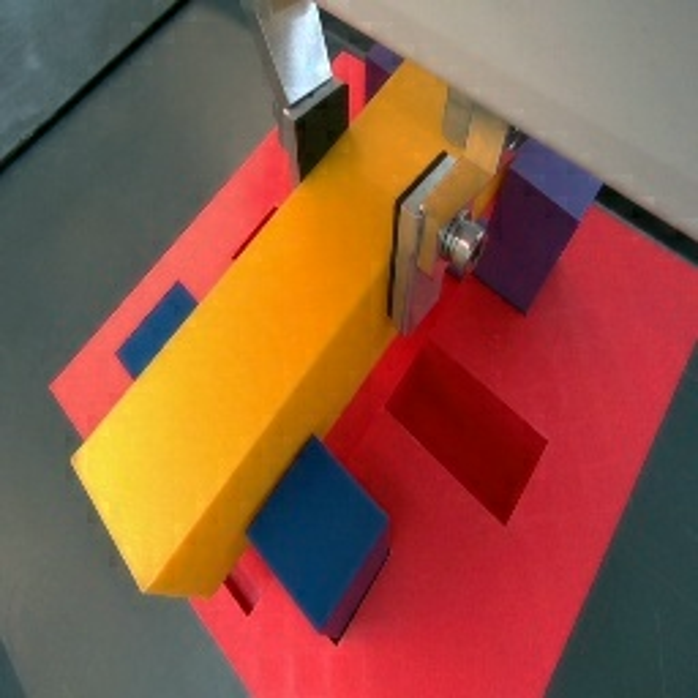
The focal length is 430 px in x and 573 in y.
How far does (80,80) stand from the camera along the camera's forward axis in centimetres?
37.1

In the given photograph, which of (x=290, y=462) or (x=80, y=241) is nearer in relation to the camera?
(x=290, y=462)

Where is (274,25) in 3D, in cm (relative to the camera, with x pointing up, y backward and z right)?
(7.2, -12.6, -2.0)

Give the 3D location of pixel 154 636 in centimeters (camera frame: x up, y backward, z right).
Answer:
(-11.2, -21.7, -9.7)

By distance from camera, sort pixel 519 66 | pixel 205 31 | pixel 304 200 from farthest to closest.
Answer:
pixel 205 31 > pixel 304 200 > pixel 519 66

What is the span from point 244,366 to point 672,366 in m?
0.182

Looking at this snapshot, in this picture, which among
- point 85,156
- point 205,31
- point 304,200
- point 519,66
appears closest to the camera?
point 519,66

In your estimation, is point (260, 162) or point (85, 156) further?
point (85, 156)

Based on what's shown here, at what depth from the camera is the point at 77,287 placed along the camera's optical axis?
0.302 m

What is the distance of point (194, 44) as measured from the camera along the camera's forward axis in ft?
1.262

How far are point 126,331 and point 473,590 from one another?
18.7cm

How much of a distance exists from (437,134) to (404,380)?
94mm

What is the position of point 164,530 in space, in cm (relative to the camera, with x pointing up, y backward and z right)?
(-3.4, -10.5, -4.4)

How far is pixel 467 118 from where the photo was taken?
0.133 meters

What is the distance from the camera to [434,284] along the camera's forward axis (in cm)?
14.3

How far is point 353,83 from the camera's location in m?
0.262

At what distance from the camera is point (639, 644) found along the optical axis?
195 millimetres

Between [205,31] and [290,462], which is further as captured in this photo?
[205,31]

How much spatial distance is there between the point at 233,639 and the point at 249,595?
16 mm

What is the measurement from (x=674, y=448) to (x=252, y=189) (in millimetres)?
253

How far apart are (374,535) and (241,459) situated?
1.59 inches

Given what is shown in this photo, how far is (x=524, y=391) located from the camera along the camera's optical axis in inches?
7.31

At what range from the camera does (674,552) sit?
20.7cm
